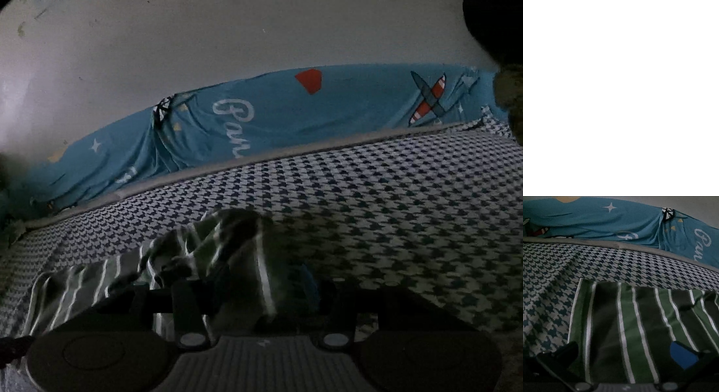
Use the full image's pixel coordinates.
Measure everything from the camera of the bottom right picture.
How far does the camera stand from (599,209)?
45.9cm

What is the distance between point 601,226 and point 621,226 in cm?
6.6

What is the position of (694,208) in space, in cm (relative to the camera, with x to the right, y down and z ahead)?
(29.9, -37.1, 49.1)

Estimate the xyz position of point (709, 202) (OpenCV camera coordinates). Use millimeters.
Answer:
(375, -413, 465)

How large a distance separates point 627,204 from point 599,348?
481 mm

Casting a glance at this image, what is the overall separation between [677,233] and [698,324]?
1.211 feet

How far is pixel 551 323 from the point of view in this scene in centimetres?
19.8

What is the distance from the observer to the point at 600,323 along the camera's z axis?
207 mm

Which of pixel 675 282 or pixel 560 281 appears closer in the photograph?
pixel 560 281

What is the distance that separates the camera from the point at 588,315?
8.36 inches

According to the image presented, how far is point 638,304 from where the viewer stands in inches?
10.01

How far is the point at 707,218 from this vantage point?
502 mm

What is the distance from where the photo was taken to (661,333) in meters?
0.208

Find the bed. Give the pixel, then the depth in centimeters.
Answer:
(524,290), 24.9 centimeters

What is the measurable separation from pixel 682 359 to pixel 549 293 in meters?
0.234

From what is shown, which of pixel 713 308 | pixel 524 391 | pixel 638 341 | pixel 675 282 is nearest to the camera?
pixel 524 391

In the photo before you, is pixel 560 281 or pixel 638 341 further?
pixel 560 281

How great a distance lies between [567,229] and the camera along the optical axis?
1.568 ft
